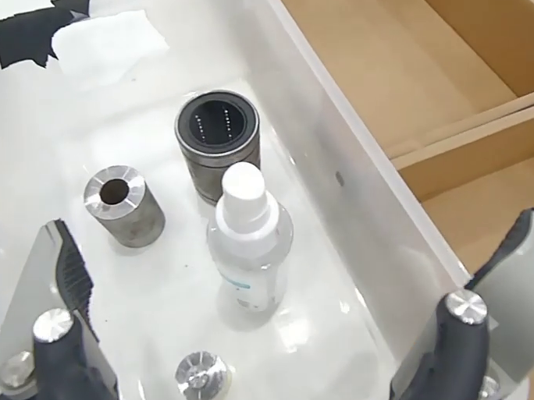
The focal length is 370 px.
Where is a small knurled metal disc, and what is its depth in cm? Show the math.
Position in the image: (204, 377)
Edge pixels: (185, 356), (217, 396)
Apparent span = √((217 − 185)² + (396 − 356)²) = 51 px
True span ≈ 2.6 cm
Depth = focal length × true span ÷ apparent span = 370 × 2.6 ÷ 51 = 18.9 cm
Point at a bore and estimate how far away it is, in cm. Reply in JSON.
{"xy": [115, 191], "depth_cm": 22.9}
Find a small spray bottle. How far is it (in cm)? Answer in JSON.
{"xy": [249, 246], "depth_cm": 14.8}
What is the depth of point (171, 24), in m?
0.261
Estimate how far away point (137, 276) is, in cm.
24.9
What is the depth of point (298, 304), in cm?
24.2
